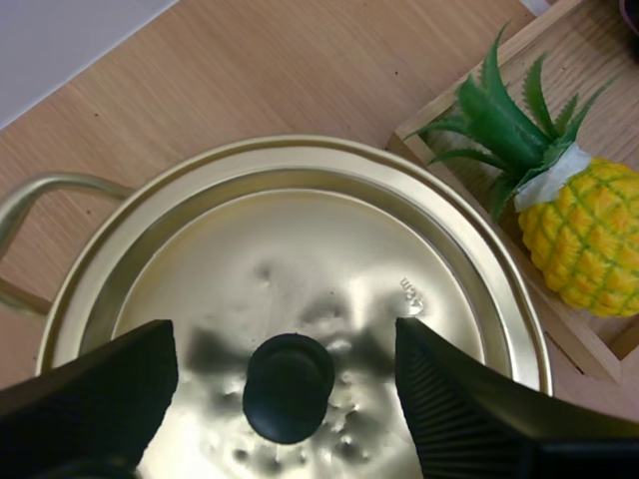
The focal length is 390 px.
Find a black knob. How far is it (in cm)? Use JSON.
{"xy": [290, 388], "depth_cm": 10.3}
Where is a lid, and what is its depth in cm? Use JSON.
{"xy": [300, 270], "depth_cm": 13.6}
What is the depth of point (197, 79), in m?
0.221
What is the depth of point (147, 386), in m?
0.099
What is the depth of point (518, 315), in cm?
13.3
